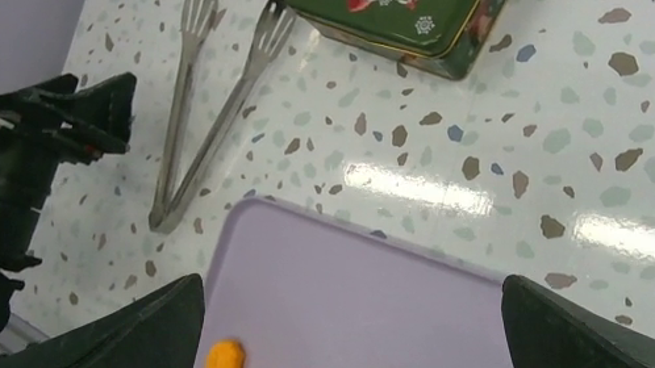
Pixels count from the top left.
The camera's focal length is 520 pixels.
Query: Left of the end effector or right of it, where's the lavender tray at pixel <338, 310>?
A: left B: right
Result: A: left
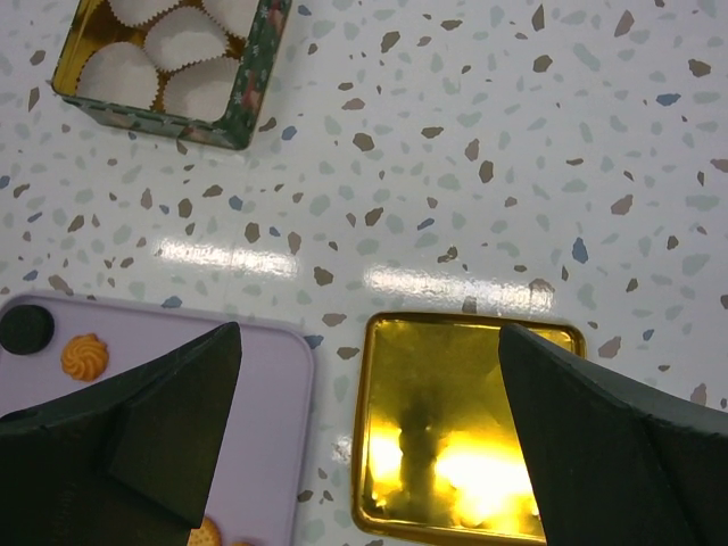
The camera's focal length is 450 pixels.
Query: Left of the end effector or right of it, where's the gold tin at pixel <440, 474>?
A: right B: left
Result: A: right
